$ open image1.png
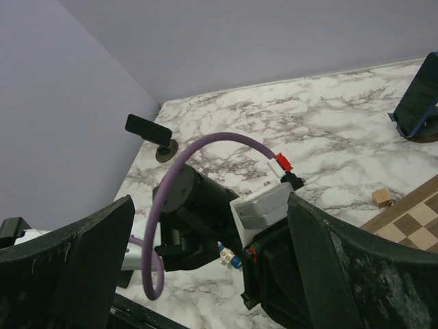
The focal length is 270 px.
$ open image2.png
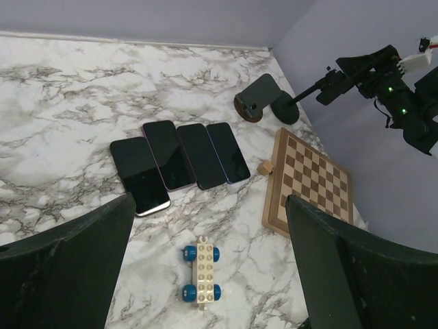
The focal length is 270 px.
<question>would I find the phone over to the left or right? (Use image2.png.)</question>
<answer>left</answer>
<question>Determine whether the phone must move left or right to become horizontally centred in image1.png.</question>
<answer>left</answer>
